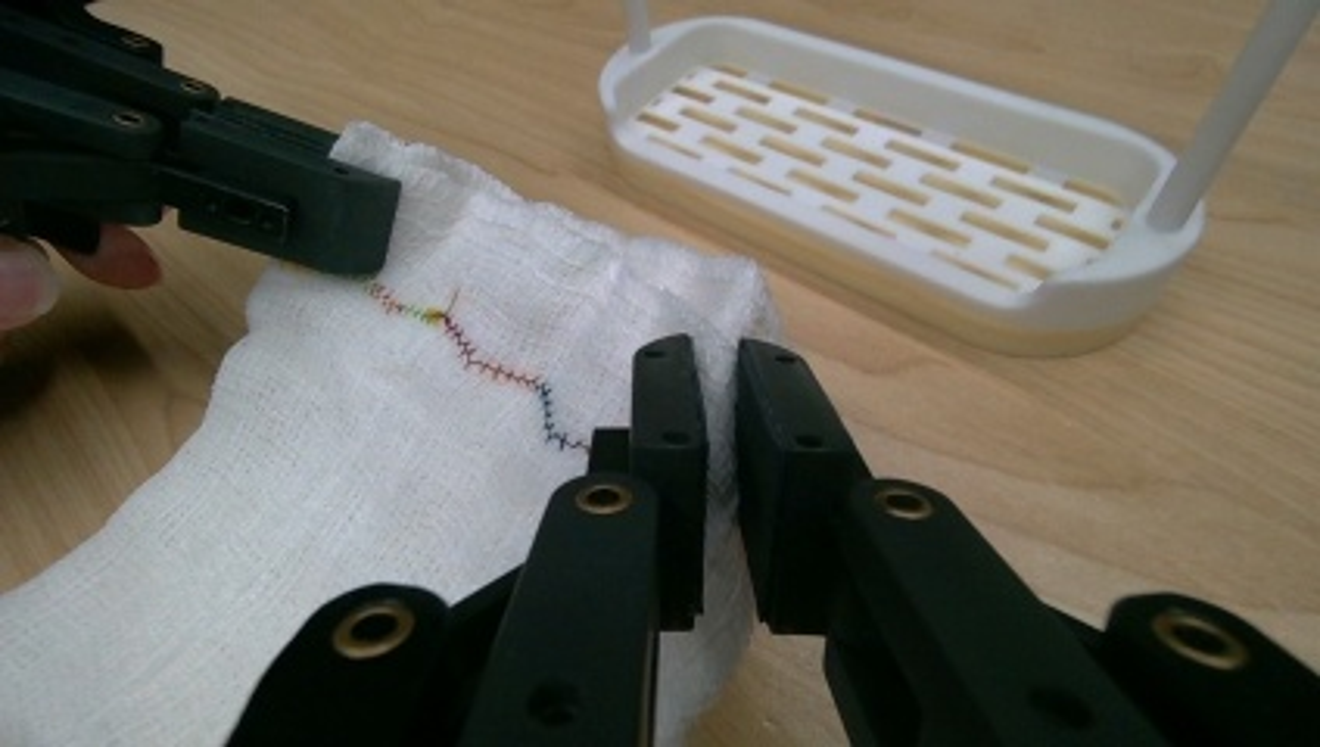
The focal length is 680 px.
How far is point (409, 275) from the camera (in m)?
0.149
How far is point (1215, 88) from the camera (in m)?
0.219
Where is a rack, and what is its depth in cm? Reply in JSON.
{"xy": [919, 172], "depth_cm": 18.8}
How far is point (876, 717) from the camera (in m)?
0.067
